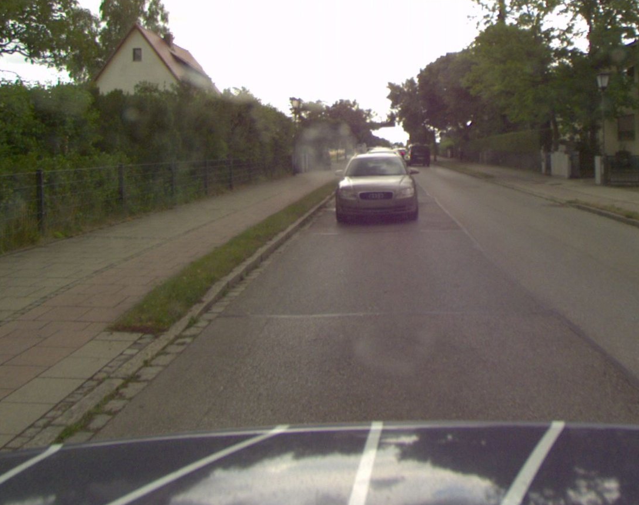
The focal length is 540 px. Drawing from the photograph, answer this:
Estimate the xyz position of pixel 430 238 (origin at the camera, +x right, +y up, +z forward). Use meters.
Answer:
(2.06, 0.26, 9.66)

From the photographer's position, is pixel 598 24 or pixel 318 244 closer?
pixel 318 244

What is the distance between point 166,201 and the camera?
42.7 ft

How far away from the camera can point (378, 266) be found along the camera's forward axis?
7728mm

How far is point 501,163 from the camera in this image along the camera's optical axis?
3676cm

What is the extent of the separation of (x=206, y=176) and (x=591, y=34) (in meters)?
19.6

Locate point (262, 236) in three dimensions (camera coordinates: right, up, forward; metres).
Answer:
(-0.96, 0.34, 9.87)

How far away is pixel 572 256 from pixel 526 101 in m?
17.3

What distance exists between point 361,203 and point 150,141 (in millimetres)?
5892

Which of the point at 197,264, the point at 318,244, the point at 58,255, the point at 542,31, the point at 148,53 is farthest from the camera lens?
the point at 148,53

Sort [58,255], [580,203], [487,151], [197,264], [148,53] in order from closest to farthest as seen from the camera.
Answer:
[197,264], [58,255], [580,203], [148,53], [487,151]

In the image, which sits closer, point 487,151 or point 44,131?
point 44,131

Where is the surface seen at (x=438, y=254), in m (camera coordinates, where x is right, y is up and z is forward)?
(1.88, -0.02, 8.26)

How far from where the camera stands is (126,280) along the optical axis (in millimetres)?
6914

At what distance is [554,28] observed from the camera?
22.0 m

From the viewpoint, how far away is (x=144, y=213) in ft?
39.3

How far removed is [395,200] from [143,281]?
17.6ft

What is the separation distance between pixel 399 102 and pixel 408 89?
361 centimetres

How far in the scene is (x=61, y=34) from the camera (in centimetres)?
705

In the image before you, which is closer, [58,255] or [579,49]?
[58,255]

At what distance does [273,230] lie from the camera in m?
10.3

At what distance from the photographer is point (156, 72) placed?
34.4 m

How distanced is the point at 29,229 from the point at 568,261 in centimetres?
807
